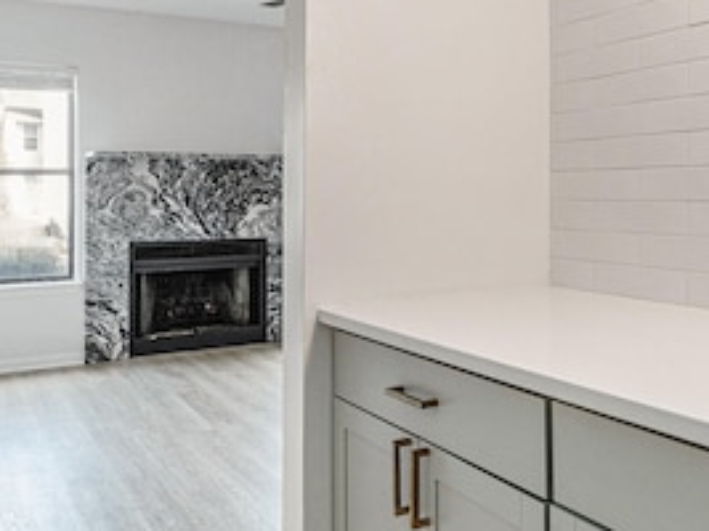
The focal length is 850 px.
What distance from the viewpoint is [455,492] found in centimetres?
152

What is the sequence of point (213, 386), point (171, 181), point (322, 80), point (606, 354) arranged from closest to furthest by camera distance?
1. point (606, 354)
2. point (322, 80)
3. point (213, 386)
4. point (171, 181)

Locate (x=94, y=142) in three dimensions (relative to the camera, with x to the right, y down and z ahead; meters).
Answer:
(-1.79, -0.88, 6.19)

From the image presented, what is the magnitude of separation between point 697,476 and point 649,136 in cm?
111

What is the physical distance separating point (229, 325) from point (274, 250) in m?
0.65

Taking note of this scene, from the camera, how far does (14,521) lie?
3313 mm

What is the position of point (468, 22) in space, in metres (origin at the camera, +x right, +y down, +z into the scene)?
(0.29, -0.62, 2.10)

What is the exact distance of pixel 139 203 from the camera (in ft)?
20.4

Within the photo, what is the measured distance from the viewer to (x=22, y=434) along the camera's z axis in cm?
452

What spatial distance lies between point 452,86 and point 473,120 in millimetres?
107

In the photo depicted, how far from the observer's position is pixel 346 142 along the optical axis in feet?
6.46

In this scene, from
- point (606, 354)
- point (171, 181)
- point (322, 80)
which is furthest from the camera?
point (171, 181)

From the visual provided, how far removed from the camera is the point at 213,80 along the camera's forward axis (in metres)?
6.56

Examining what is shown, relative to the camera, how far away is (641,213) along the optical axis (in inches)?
77.3

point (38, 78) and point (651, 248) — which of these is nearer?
point (651, 248)

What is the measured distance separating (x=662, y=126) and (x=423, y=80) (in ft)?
1.91

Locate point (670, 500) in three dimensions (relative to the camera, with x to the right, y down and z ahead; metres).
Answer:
(0.40, 0.30, 1.06)

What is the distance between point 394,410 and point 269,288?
16.4 feet

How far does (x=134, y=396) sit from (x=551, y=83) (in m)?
3.65

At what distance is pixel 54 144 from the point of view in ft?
20.4

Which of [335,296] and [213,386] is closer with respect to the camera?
[335,296]

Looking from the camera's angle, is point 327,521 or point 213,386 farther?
point 213,386

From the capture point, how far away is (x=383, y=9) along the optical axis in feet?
6.51
